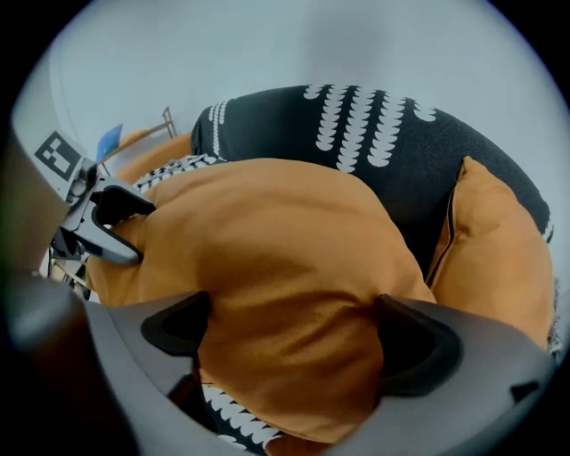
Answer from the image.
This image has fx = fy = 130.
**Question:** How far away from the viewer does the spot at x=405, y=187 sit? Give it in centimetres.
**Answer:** approx. 23.1 centimetres

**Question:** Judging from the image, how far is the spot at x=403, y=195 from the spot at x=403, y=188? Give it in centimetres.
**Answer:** approx. 1.6 centimetres

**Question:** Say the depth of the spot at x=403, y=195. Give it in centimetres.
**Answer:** approx. 24.0 centimetres

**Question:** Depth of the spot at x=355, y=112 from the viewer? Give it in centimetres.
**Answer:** approx. 22.9 centimetres

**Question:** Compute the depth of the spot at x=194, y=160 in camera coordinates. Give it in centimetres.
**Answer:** approx. 66.8 centimetres

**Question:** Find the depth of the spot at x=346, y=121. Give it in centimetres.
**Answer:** approx. 25.1 centimetres

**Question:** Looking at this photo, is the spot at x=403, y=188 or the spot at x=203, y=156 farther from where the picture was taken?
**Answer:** the spot at x=203, y=156

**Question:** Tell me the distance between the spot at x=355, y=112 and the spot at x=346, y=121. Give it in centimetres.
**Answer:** approx. 3.1 centimetres

